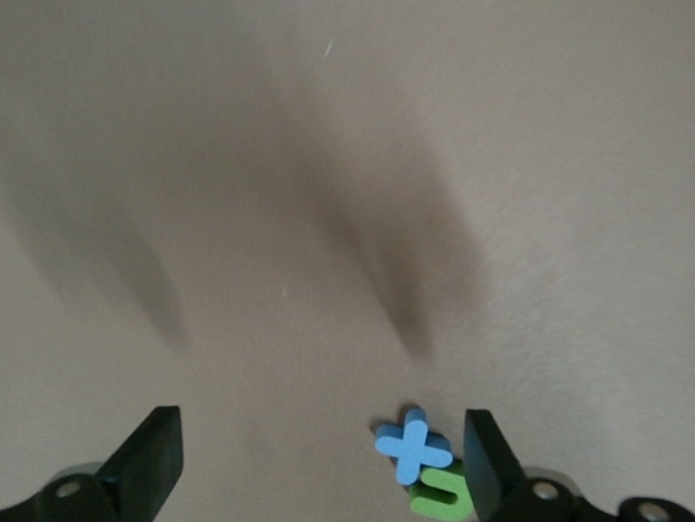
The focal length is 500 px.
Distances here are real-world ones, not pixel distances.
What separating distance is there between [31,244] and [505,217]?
17.0cm

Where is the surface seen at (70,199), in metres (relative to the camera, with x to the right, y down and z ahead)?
(-0.098, -0.022, 0.175)

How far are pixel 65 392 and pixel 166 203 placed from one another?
91 millimetres

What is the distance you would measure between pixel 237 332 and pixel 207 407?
0.036 m

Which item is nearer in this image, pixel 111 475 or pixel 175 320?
pixel 111 475

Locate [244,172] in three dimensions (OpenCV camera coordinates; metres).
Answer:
(-0.035, -0.030, 0.168)

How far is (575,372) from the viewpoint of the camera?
0.179 metres

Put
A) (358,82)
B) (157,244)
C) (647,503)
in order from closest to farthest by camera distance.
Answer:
1. (647,503)
2. (358,82)
3. (157,244)

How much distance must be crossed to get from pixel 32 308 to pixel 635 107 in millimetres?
224

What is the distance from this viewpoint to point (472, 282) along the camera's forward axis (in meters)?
0.173

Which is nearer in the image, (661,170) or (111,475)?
(111,475)

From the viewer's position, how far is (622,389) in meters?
0.180

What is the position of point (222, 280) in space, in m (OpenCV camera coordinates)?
(-0.045, 0.007, 0.180)

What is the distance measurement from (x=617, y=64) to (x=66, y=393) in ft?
0.759

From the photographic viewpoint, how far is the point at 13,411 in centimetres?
20.3

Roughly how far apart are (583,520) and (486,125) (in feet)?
0.367

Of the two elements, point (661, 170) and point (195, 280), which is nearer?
point (661, 170)

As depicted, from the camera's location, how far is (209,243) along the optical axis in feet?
0.579

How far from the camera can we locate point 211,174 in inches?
6.66

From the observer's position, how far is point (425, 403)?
0.188 m

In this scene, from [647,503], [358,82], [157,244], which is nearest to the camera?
[647,503]

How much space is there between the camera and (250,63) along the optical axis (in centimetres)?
15.8

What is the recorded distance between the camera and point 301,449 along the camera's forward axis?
19.9cm
